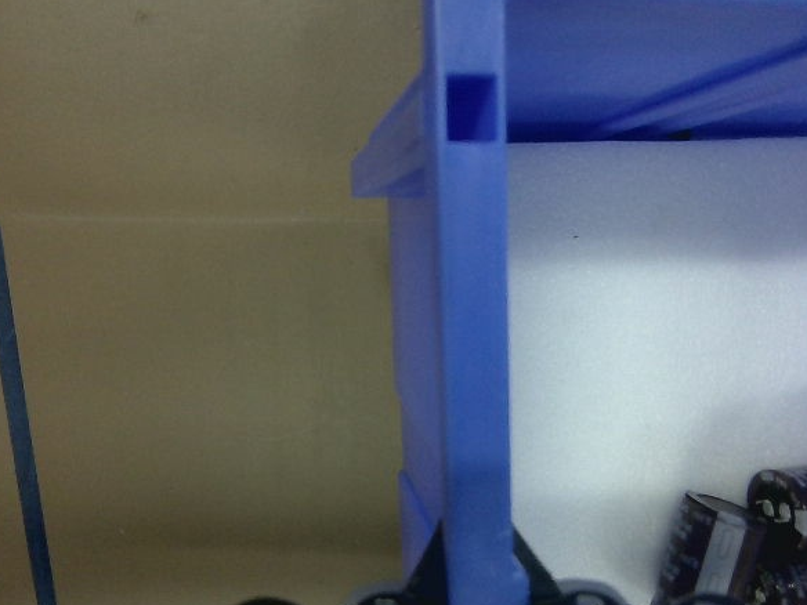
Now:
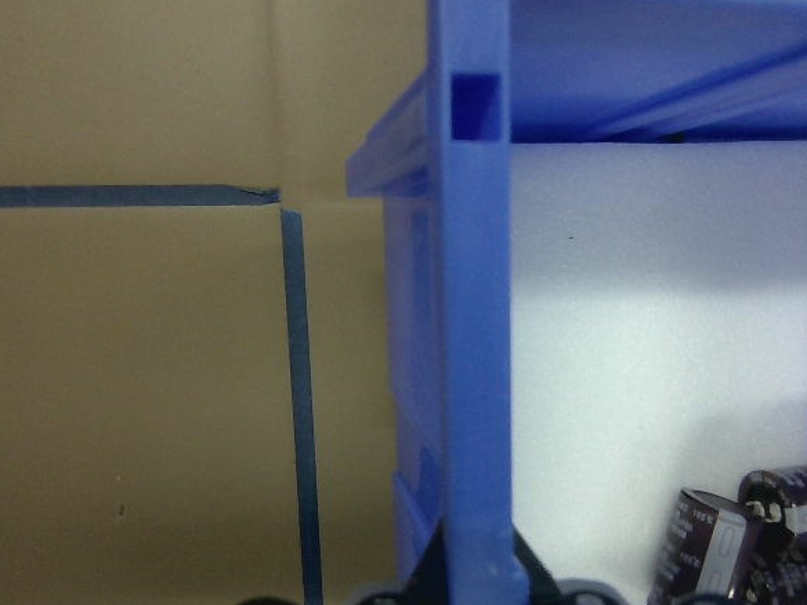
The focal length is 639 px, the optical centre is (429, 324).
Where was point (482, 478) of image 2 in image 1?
moved
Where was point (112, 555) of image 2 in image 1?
out of view
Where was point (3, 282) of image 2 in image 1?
out of view
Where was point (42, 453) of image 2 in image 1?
out of view
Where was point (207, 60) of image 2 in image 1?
out of view
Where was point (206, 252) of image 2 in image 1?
out of view
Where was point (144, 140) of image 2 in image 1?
out of view
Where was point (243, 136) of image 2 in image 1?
out of view
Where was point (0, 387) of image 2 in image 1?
out of view
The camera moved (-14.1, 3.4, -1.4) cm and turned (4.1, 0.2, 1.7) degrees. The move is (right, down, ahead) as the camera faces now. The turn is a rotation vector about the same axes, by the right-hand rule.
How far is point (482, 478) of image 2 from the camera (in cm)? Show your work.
Same point in image 1: it moved, so can't triangulate
Depth by eye ≈ 10.5 cm
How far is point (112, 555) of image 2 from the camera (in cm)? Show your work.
Same point in image 1: out of view, so can't triangulate
Depth by eye ≈ 33.3 cm
